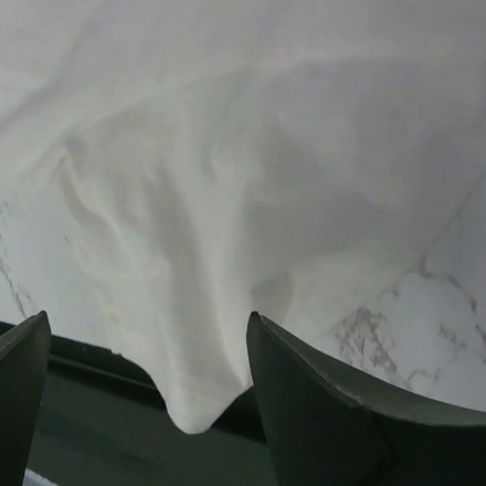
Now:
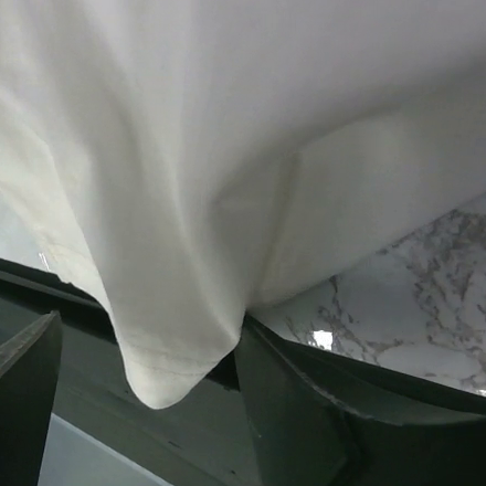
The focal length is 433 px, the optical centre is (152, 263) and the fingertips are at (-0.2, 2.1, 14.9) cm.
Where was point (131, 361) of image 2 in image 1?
[176, 395]
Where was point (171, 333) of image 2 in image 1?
[205, 376]
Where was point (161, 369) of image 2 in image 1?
[196, 401]
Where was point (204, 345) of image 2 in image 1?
[225, 387]
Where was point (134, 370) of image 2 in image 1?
[176, 402]
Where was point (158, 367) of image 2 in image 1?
[194, 399]
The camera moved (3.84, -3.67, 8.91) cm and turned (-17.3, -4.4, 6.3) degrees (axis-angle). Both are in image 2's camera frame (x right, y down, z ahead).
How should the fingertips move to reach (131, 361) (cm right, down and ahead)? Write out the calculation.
Same point in image 1: (176, 395)
Lens distortion: small
Corrected for the turn = (176, 395) rotated by (17.3, 4.4, -6.3) degrees = (215, 256)
Parallax in y = 256 − 361 = -105 px
Pixels from centre = 256 − 263 = -7 px
Depth = (focal length × move down − pixels from centre × move ahead) ÷ parallax = (433 × (-3.67) − (-7) × 8.91) ÷ (-105) = (-1589.11 − (-62.37)) ÷ (-105) = -1526.74 ÷ (-105) = 14.5 cm
Right of the camera = (x − centre x) × depth ÷ focal length = (131 − 152) × 14.5 ÷ 433 = -0.7 cm
Down from the camera = (y − centre y) × depth ÷ focal length = (361 − 263) × 14.5 ÷ 433 = 3.3 cm
From the fingertips = (right, down, depth) − fingertips = (-0.7, 3.3, 14.5) − (-0.2, 2.1, 14.9) = (-0.5, 1.2, -0.4) cm
Is that point where the fingertips would close? yes
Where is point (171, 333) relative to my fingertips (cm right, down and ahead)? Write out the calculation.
Same point in image 1: (205, 376)
Lens distortion: small
Corrected for the turn = (205, 376) rotated by (17.3, 4.4, -6.3) degrees = (242, 235)
Parallax in y = 235 − 333 = -98 px
Pixels from centre = 235 − 263 = -28 px
Depth = (focal length × move down − pixels from centre × move ahead) ÷ parallax = (433 × (-3.67) − (-28) × 8.91) ÷ (-98) = (-1589.11 − (-249.48)) ÷ (-98) = -1339.63 ÷ (-98) = 13.7 cm
Right of the camera = (x − centre x) × depth ÷ focal length = (171 − 152) × 13.7 ÷ 433 = 0.6 cm
Down from the camera = (y − centre y) × depth ÷ focal length = (333 − 263) × 13.7 ÷ 433 = 2.2 cm
From the fingertips = (right, down, depth) − fingertips = (0.6, 2.2, 13.7) − (-0.2, 2.1, 14.9) = (0.8, 0.1, -1.2) cm
Is that point where the fingertips would close? yes
